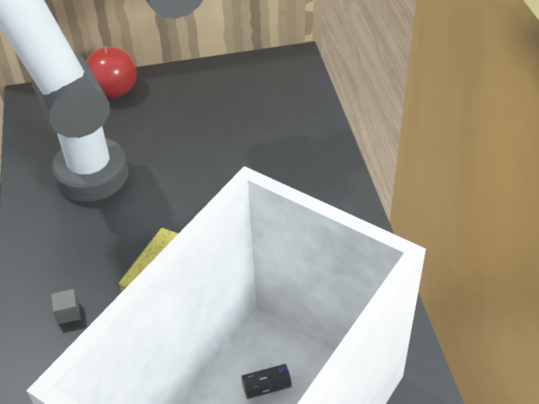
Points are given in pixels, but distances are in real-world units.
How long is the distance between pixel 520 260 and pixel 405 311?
1.264 feet

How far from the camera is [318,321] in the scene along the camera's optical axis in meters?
0.879

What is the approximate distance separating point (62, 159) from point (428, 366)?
0.553m

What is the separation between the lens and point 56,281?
0.983 meters

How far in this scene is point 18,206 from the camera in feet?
3.516

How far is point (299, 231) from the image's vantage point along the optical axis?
0.789 metres

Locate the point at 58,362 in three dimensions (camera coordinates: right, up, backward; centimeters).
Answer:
(-17.2, -13.1, -64.8)

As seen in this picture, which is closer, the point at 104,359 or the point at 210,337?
the point at 104,359

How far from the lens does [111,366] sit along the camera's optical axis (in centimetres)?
70.2

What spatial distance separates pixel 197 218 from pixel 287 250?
0.388ft

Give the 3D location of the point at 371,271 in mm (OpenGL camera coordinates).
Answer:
(98, -67, -762)

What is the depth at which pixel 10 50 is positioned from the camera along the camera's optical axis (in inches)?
47.60

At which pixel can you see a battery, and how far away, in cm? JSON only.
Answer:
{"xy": [266, 381], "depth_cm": 84.8}

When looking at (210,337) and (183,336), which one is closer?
(183,336)

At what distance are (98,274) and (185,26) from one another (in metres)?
0.450

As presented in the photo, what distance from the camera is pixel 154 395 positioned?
0.800 m

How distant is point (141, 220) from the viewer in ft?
3.440

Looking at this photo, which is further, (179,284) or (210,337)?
(210,337)
